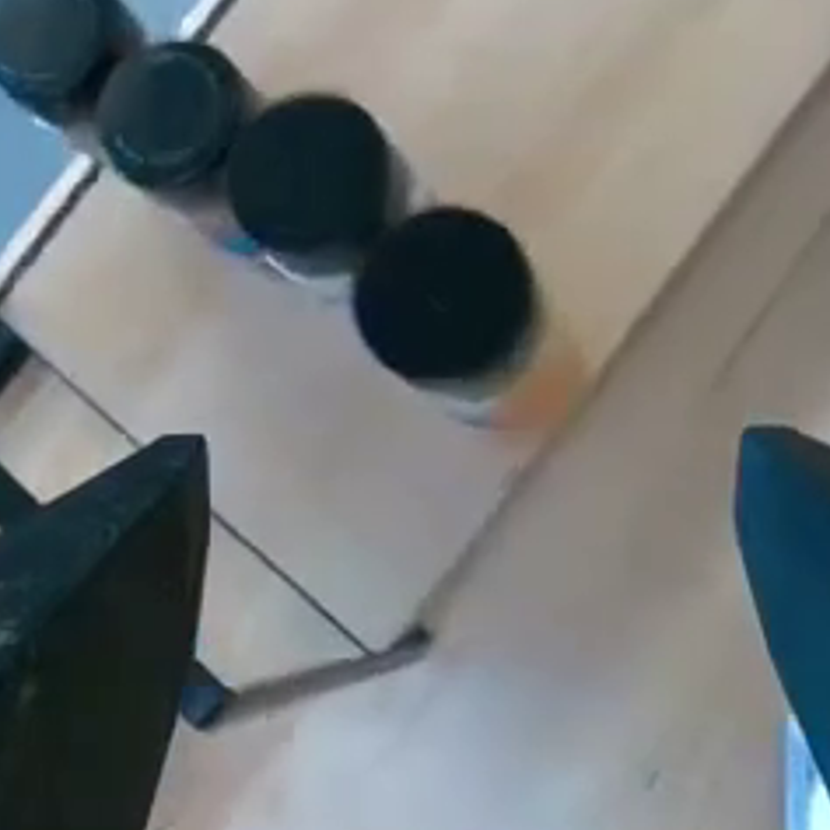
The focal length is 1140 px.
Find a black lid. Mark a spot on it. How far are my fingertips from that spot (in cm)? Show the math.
Where the fingertips would meet: pixel (463, 488), depth ~ 11.0 cm
Black lid: pixel (446, 281), depth ~ 26.6 cm
Forward = object depth - fingertip depth = 26.6 - 11.0 = 15.6 cm
Right of the fingertips ~ 1.1 cm
Down from the fingertips ~ -2.1 cm
Straight-line distance = sqrt(forward**2 + right**2 + down**2) = sqrt(15.6**2 + 1.1**2 + (-2.1)**2) = 15.8 cm
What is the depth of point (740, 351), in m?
0.394
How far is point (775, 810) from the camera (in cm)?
35.7
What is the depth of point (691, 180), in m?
0.369
